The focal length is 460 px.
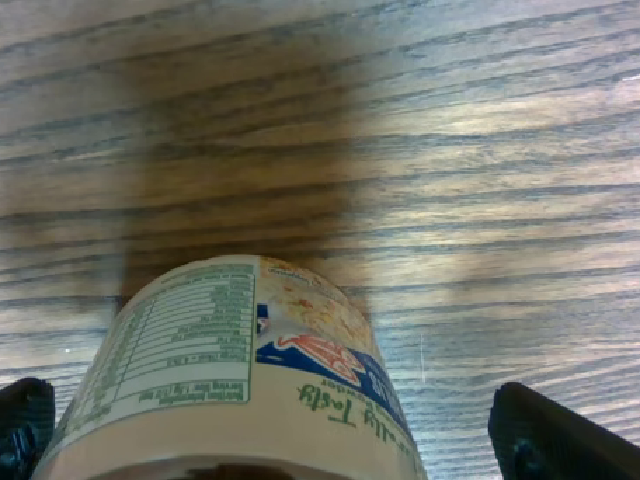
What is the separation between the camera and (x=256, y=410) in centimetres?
6.4

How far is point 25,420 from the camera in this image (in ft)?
0.27

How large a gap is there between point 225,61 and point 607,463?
0.300 feet

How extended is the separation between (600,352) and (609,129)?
0.06 m

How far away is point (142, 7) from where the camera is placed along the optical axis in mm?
83

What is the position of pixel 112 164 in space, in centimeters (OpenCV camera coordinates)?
(-4.4, -1.6, 9.3)

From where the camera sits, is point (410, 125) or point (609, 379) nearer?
point (410, 125)

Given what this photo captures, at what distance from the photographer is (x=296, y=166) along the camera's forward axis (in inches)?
3.87

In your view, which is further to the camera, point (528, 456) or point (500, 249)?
point (500, 249)

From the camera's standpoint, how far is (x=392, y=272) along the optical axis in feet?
0.37

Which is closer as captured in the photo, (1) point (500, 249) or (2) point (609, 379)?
(1) point (500, 249)

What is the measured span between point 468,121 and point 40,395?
0.10m

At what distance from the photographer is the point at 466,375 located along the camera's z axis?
0.13 m

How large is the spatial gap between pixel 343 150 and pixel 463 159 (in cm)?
2.7

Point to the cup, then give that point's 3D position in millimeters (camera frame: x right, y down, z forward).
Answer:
(237, 393), at (-12, 22, 66)

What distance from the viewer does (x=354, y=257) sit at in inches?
4.28

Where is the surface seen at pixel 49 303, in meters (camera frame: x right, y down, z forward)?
(-0.065, 0.015, 0.104)

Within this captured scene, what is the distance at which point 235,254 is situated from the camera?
0.10 meters
